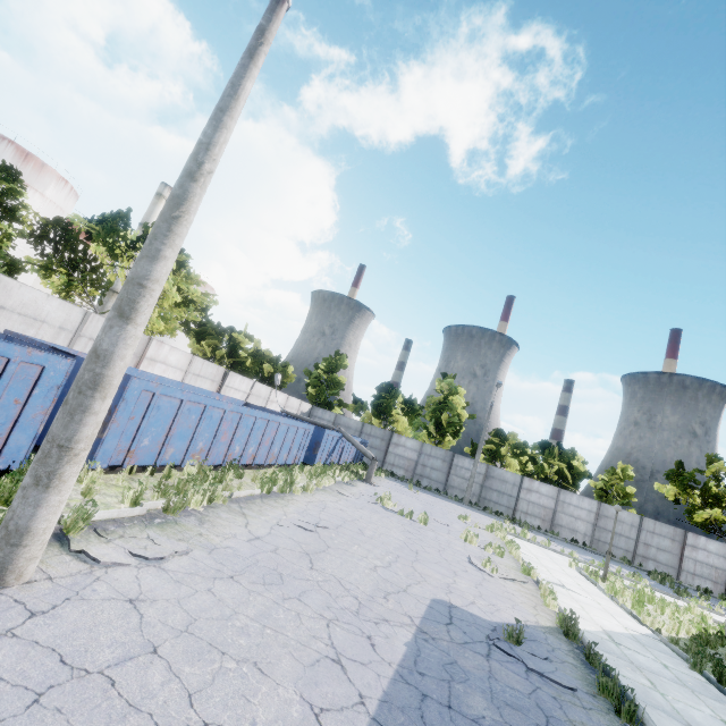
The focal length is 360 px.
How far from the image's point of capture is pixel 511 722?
4555mm

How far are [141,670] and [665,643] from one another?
524 inches

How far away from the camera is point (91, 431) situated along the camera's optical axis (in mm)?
4316

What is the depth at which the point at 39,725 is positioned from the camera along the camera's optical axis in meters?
2.68

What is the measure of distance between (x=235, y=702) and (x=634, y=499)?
4012 centimetres

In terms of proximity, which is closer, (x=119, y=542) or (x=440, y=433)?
(x=119, y=542)

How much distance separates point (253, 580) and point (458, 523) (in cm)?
1546

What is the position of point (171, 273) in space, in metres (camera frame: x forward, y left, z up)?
(19.19, 10.10, 4.71)

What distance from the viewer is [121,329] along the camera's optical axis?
4441 mm

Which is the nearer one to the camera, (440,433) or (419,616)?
(419,616)

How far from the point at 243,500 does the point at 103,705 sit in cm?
709

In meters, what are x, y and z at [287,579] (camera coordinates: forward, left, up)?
(6.30, 1.31, -3.75)

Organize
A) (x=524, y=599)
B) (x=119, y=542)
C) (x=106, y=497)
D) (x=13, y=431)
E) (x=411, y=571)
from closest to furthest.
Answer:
(x=119, y=542)
(x=13, y=431)
(x=106, y=497)
(x=411, y=571)
(x=524, y=599)

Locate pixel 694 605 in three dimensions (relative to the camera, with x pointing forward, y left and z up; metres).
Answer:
(15.88, -14.52, -10.60)

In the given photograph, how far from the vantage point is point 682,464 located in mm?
32250

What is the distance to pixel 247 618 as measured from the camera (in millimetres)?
4805

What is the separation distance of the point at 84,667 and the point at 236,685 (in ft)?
4.56

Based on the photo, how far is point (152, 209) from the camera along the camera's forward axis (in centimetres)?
4794

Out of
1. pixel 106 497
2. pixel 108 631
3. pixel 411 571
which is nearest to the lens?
pixel 108 631

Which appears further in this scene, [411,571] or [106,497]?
[411,571]

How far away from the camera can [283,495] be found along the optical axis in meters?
12.1

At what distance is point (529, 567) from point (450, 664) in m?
10.1

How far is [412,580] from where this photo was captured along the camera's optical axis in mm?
8320
